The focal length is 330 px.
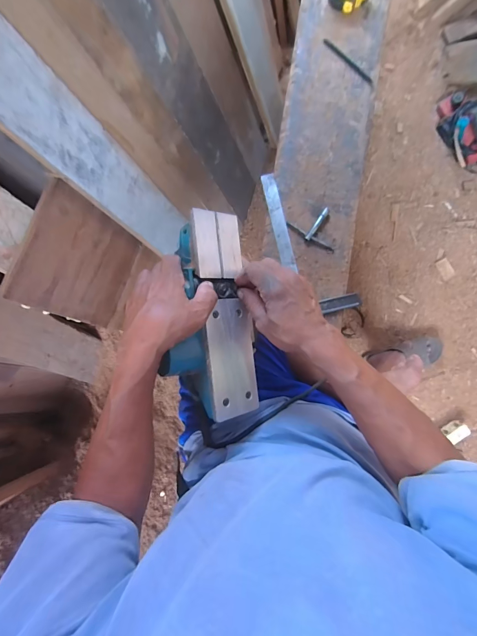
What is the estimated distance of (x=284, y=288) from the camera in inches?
15.58

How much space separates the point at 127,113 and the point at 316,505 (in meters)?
0.708

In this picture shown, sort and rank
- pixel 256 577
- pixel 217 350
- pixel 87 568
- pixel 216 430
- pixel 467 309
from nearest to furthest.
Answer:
1. pixel 256 577
2. pixel 87 568
3. pixel 217 350
4. pixel 216 430
5. pixel 467 309

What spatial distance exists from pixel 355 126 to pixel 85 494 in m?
0.775

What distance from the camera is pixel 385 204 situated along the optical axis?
1.263m

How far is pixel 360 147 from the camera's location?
66.6cm

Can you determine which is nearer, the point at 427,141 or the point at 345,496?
the point at 345,496

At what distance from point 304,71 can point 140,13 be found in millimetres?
335

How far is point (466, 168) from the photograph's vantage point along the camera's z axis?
1.240 m

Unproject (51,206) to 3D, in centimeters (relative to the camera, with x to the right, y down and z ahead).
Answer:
(-34.1, -20.3, 59.8)

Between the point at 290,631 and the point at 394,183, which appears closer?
the point at 290,631

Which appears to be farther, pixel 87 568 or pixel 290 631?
pixel 87 568

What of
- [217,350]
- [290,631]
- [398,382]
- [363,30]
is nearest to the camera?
[290,631]

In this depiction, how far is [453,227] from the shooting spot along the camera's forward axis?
4.055ft

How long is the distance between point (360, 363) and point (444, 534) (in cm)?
17.5

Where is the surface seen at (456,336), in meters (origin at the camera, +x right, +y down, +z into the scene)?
(0.788, 0.067, 1.185)

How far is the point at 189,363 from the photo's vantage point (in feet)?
1.396

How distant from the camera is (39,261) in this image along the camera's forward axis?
601 millimetres

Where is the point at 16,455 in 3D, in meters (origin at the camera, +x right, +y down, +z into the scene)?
(-0.629, 0.388, 0.927)

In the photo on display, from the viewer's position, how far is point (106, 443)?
0.358m

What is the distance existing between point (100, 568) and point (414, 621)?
0.248 metres

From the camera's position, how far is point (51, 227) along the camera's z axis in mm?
605

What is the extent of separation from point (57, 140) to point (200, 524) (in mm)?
583
